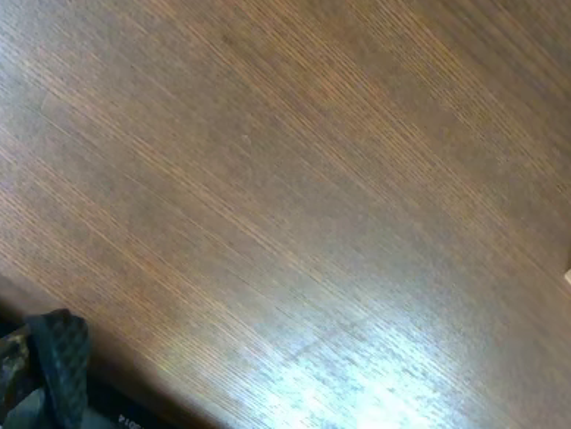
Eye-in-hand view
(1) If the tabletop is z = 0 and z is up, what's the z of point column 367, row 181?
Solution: 0.0 in
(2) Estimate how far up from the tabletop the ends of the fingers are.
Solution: 7.8 in
